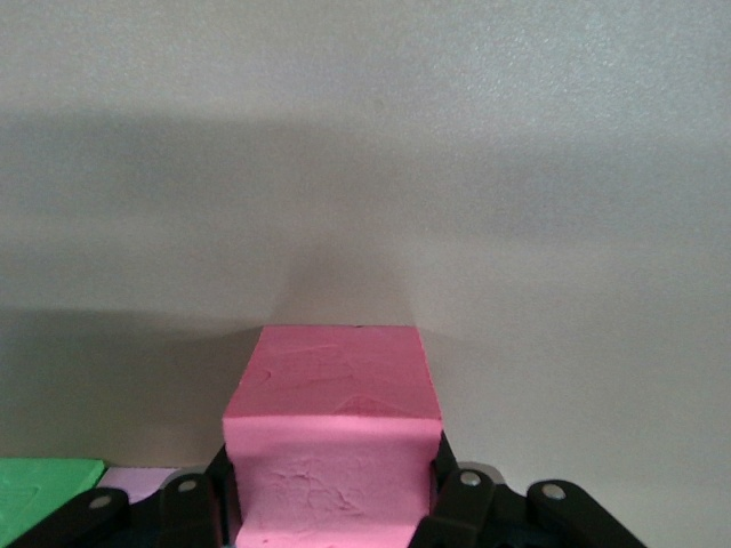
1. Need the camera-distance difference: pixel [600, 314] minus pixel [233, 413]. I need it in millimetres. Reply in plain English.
The depth offset of pixel [600, 314] relative to pixel [233, 413] is 55 millimetres.
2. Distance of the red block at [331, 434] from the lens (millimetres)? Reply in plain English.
Relative to the camera, the red block at [331, 434] sits at a depth of 114 millimetres.
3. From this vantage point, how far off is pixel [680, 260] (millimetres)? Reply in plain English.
Along the camera's viewing axis, pixel [680, 260] is 162 millimetres out.
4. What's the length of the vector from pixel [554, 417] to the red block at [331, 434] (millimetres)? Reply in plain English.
Pixel [554, 417] and the red block at [331, 434] sit about 115 millimetres from each other.
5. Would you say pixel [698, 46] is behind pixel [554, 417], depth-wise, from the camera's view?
no
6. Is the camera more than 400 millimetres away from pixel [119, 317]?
no
